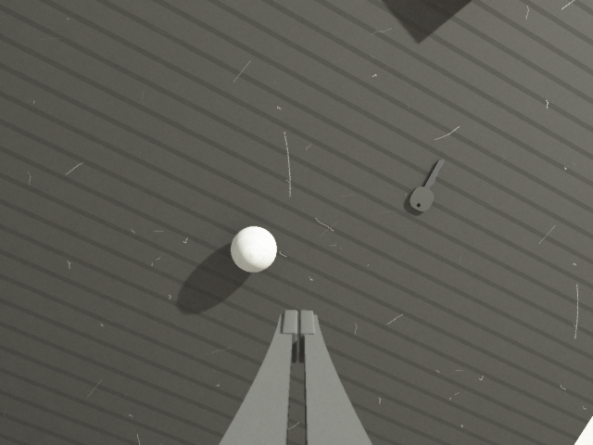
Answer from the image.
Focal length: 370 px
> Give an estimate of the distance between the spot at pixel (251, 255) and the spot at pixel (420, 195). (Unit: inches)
7
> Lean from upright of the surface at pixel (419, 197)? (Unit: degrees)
90
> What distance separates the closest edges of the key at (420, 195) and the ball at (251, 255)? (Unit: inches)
5
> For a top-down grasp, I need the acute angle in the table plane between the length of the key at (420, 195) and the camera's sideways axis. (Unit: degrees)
63
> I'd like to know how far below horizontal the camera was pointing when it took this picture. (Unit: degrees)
81
